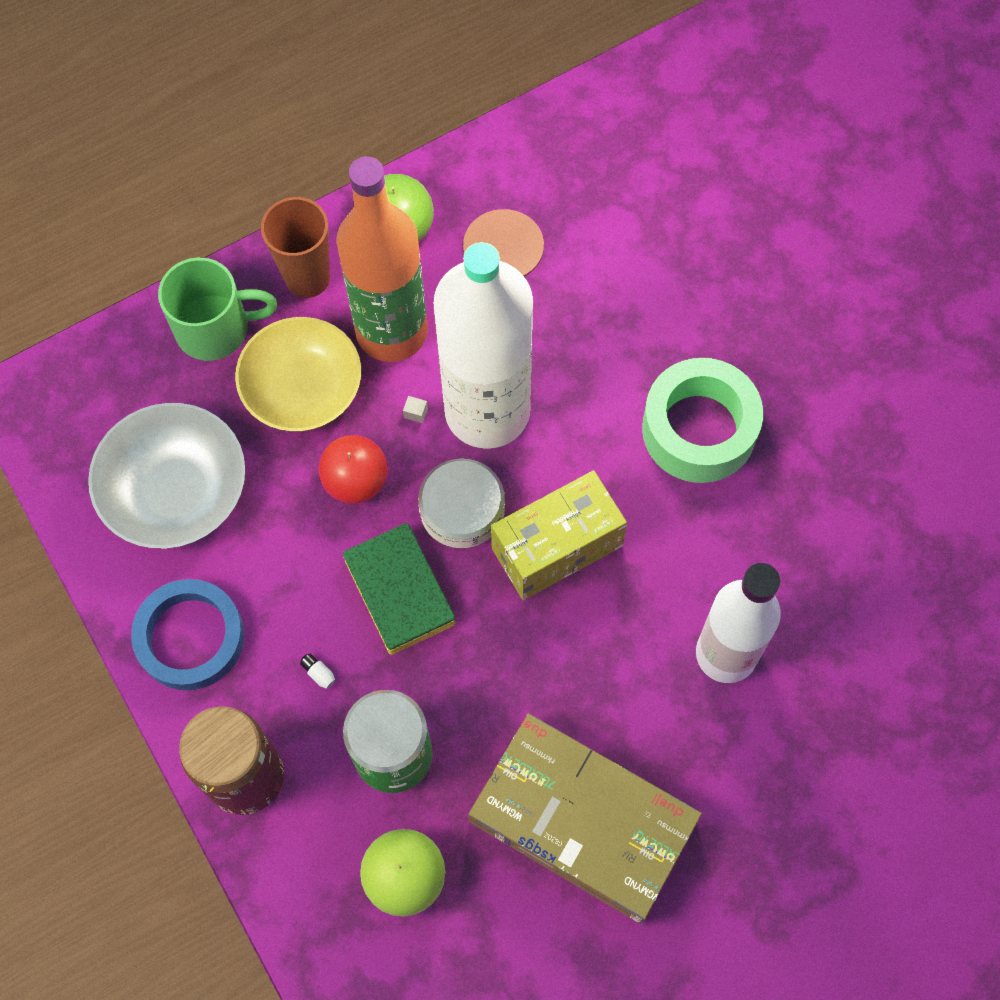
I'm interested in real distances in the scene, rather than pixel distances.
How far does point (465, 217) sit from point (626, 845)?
69.2cm

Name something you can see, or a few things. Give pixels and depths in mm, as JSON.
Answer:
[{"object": "box", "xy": [558, 535], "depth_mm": 1487}]

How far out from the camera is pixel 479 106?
2.456 meters

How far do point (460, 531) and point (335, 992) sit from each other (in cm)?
44.1

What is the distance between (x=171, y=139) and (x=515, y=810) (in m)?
1.421

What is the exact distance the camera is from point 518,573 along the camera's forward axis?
58.35 inches

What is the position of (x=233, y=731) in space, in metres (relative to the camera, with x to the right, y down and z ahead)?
(-0.229, 0.199, 1.352)

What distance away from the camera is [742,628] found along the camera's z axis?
1.362 meters

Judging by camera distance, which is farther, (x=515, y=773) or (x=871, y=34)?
(x=871, y=34)

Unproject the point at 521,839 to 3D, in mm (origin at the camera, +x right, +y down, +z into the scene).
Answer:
(19, 305, 1411)

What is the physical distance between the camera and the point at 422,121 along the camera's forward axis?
8.028 ft

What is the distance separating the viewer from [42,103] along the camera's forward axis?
2465 millimetres

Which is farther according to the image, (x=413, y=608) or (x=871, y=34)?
(x=871, y=34)

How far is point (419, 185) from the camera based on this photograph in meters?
1.636

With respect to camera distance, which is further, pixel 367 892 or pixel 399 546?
pixel 399 546

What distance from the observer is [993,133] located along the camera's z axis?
5.651ft

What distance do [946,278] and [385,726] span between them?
0.769 metres

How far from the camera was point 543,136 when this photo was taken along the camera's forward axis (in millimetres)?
1726
